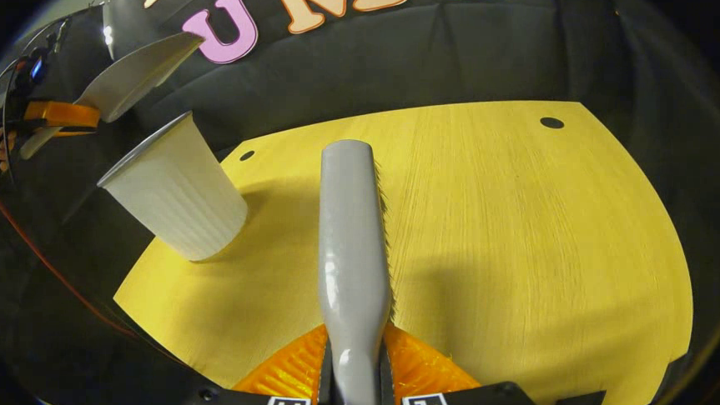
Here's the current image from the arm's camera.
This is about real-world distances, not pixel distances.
The direct distance between pixel (x=486, y=306) and pixel (x=440, y=67) works out to 47.1 cm.
The distance from the camera to pixel (x=165, y=103) comes out to 62.3 cm.
Looking at pixel (x=440, y=67) and pixel (x=337, y=93), what sits nearer the lens is pixel (x=440, y=67).
Given pixel (x=306, y=62) and pixel (x=486, y=306), the farther one from the lens is pixel (x=306, y=62).
The distance from the camera to pixel (x=235, y=59) is 50.6 cm.
Pixel (x=251, y=299) has a depth from the camera of 28.1 cm.
As the crow flies, pixel (x=165, y=103) to pixel (x=251, y=299) is 74.2 cm.
